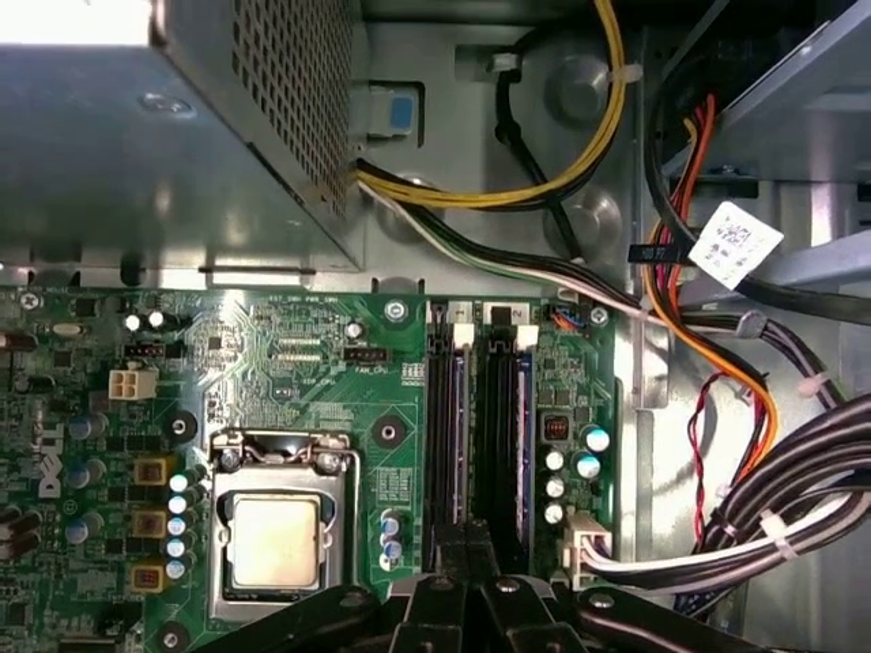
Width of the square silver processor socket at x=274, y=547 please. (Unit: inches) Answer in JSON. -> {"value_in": 1.2}
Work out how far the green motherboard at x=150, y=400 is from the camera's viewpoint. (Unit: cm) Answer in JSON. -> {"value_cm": 19.1}
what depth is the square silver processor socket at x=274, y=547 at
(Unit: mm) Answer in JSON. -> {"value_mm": 183}
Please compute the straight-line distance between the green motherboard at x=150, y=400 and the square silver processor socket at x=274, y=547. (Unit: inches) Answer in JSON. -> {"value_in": 2.7}
